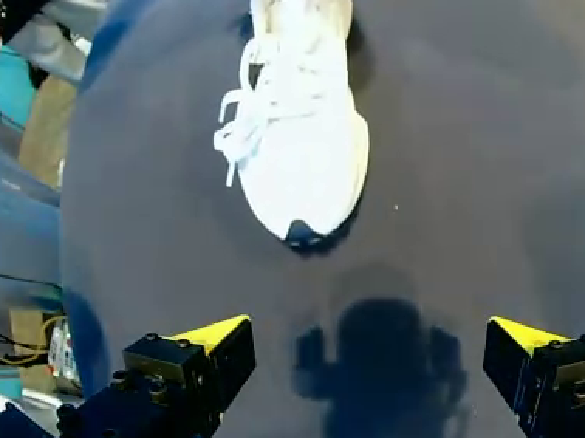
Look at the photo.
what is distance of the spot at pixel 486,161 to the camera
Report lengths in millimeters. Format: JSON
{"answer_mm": 243}
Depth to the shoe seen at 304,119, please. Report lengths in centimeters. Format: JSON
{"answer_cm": 22.3}
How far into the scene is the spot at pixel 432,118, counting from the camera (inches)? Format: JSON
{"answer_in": 10.4}
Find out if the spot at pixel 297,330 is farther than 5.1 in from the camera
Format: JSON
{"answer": true}
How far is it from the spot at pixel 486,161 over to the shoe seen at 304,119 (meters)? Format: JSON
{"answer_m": 0.163}
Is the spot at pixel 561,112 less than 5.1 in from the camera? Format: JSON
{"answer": false}
